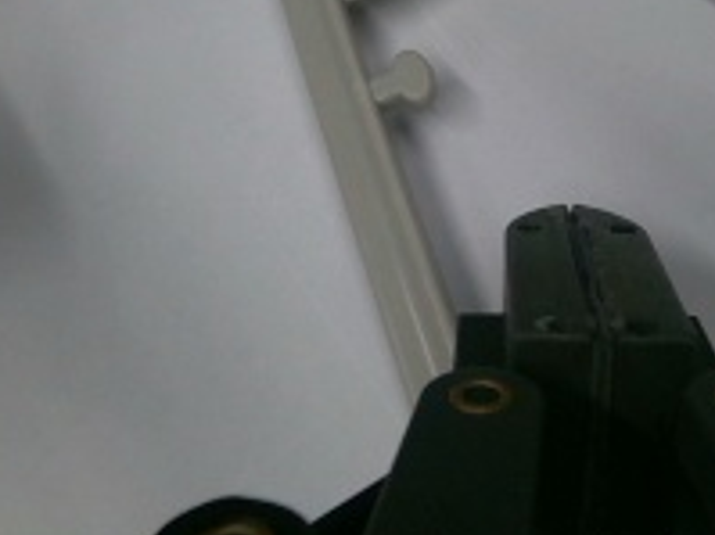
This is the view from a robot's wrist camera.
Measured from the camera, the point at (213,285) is 14 cm away.
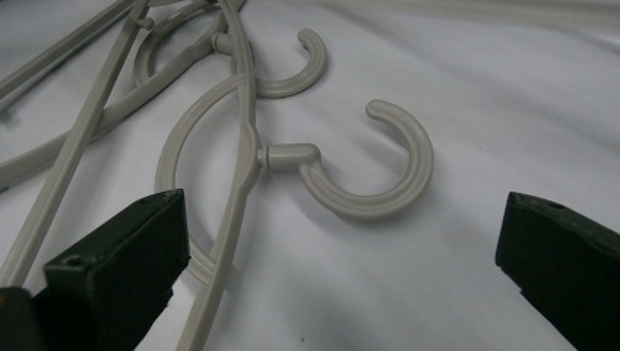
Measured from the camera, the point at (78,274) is 6 cm away.
